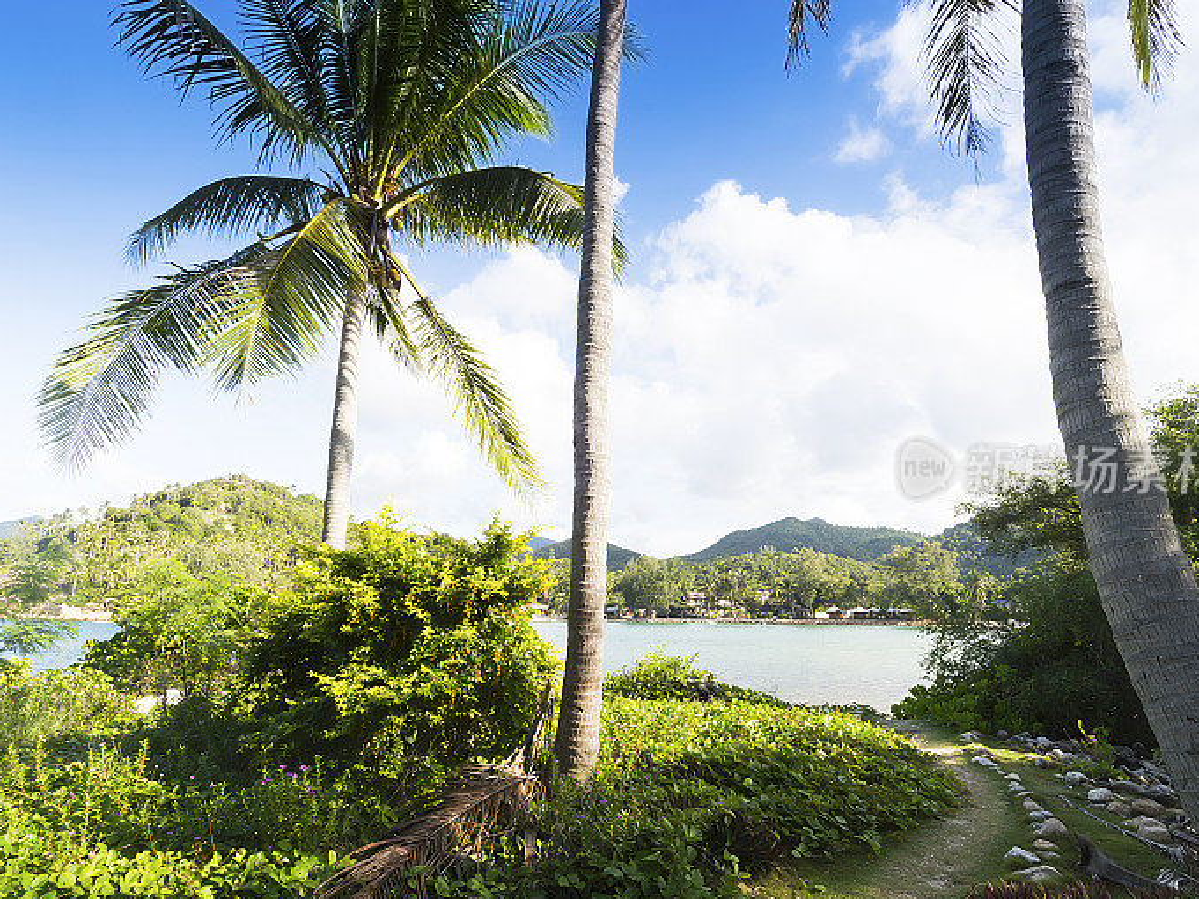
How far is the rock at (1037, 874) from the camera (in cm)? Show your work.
Edges: (1012, 876), (1059, 871)
Physical size ≈ 27.8 cm
Size in the image = √((1059 − 1012)² + (876 − 871)²) = 47 px
Focal length ≈ 610 px
Depth = focal length × physical size ÷ size in the image = 610 × 27.8 ÷ 47 = 360.8 cm
